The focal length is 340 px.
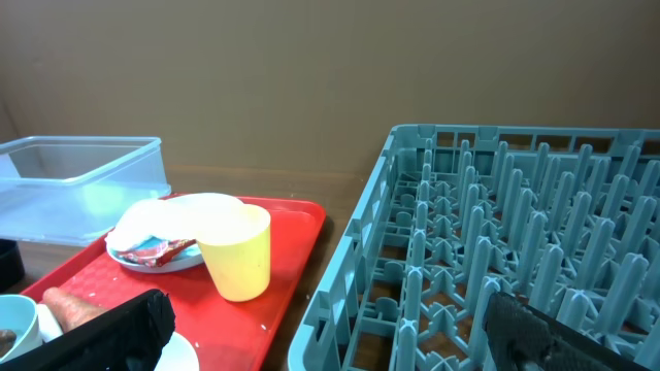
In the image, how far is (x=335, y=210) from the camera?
1.705ft

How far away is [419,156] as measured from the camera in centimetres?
57.3

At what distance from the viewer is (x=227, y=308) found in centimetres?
34.3

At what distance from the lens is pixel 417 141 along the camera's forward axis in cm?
57.1

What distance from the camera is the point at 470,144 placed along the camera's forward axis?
554mm

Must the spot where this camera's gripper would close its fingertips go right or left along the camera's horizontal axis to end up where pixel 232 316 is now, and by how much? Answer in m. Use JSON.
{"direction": "left", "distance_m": 0.094}

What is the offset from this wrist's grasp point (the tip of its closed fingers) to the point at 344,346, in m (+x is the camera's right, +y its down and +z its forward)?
(0.016, 0.100, 0.183)

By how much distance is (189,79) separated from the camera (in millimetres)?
648

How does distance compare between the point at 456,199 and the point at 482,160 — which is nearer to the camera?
the point at 456,199

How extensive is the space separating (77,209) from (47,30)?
478 millimetres

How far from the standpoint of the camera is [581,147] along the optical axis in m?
0.51

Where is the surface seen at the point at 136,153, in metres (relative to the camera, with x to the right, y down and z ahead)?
(-0.293, -0.049, 0.513)

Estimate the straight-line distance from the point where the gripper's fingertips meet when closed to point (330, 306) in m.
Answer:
0.14

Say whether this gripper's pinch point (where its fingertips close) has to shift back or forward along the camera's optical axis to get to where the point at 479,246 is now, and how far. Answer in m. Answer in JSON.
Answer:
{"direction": "forward", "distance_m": 0.187}

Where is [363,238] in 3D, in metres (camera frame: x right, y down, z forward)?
(0.034, 0.050, 0.312)

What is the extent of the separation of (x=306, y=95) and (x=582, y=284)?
0.48m

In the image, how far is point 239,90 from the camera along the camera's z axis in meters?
0.63

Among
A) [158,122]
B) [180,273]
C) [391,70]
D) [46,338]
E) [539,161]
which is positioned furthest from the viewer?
[158,122]

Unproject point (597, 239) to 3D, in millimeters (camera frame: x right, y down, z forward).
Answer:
(245, 50, 299)

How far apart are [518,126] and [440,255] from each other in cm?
29.3

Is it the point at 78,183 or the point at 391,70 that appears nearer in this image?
the point at 78,183

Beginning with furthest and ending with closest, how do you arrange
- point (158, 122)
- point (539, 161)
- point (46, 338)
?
point (158, 122)
point (539, 161)
point (46, 338)

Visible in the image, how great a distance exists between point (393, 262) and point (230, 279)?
0.17 meters

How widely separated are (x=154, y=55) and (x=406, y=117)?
0.49m

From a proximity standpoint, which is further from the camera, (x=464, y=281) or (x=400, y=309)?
(x=464, y=281)

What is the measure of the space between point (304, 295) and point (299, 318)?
0.106 feet

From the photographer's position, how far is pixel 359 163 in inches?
25.03
